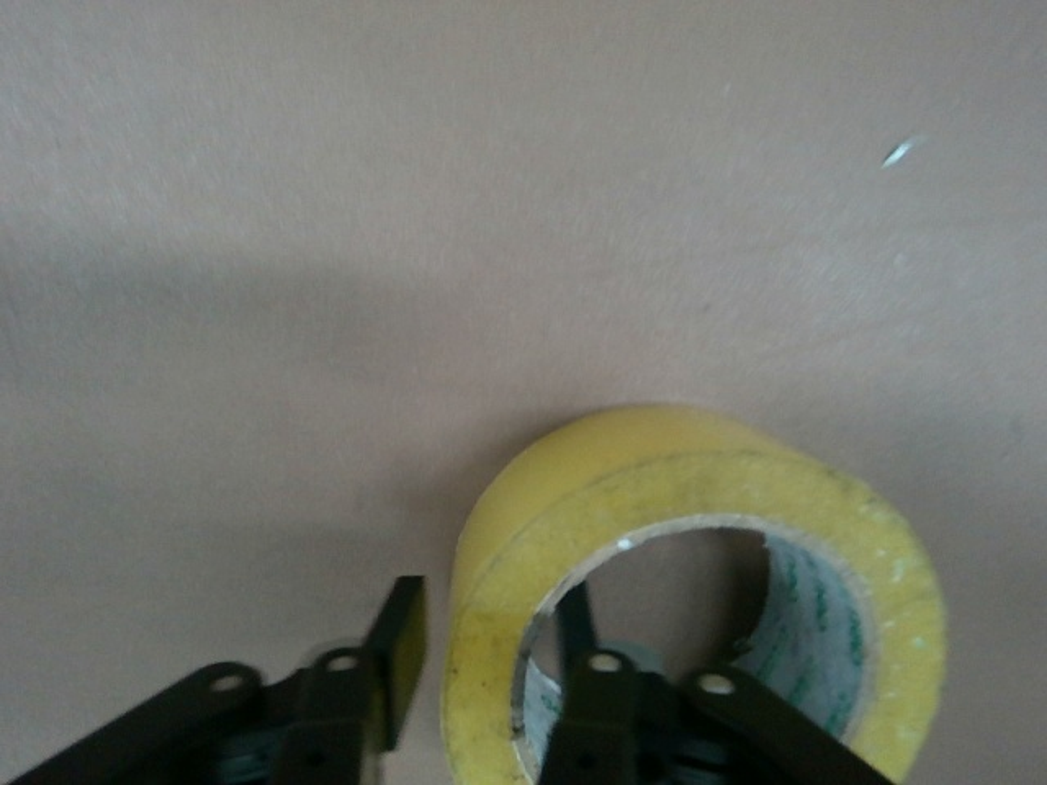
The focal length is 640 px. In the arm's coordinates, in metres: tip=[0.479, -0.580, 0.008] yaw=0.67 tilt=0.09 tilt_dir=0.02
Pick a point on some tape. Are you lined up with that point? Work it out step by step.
Tape: at (848, 636)
Where the gripper would land: (488, 639)
Error right in the image ≈ 0.083 m
Error up in the image ≈ 0.008 m
Image right, in the arm's axes = (cos(yaw), sin(yaw)) = (cos(0.67), sin(0.67)) = (0.784, 0.621)
Image up, in the arm's axes = (-sin(yaw), cos(yaw)) = (-0.621, 0.784)
Move = error right * image right + error up * image up = 0.083 * (0.784, 0.621) + 0.008 * (-0.621, 0.784) = (0.060, 0.058) m
Goal = tip + move = (0.479, -0.580) + (0.060, 0.058) = (0.539, -0.522) m
Distance to move = sqrt(0.060^2 + 0.058^2) = 0.083 m
Lined up (within 0.02 m)? 0.083 >= 0.02, so no
